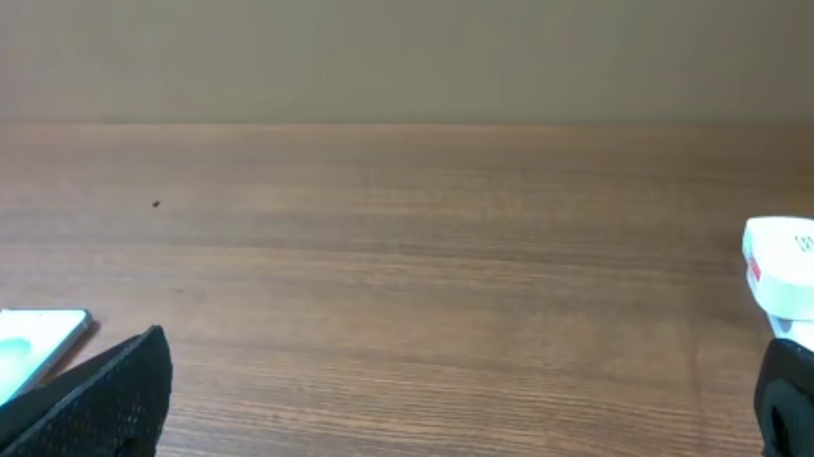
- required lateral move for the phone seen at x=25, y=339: left
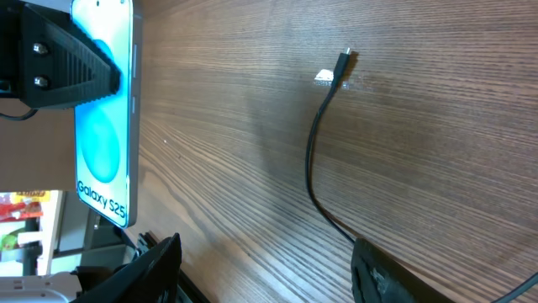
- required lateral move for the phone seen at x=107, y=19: left
